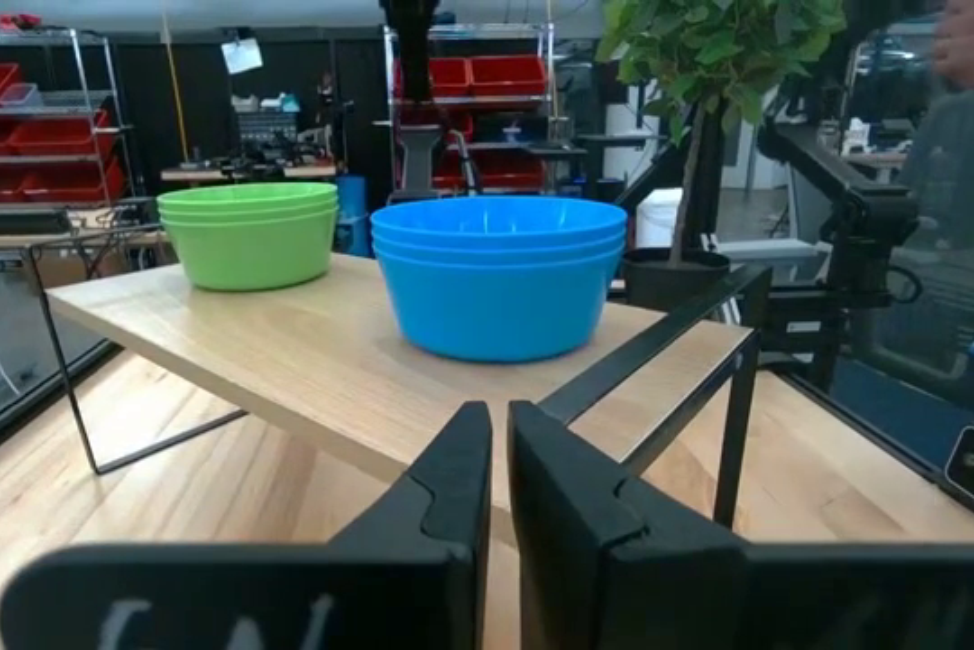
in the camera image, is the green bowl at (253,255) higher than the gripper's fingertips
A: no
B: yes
B
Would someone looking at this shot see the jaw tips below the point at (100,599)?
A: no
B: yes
A
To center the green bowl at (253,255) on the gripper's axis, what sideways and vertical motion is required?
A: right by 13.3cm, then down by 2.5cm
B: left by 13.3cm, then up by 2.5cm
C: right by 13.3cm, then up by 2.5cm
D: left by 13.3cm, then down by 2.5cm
D
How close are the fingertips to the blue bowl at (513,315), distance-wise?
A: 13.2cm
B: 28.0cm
A
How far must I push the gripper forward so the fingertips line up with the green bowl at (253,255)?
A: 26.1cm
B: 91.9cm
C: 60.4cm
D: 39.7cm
A
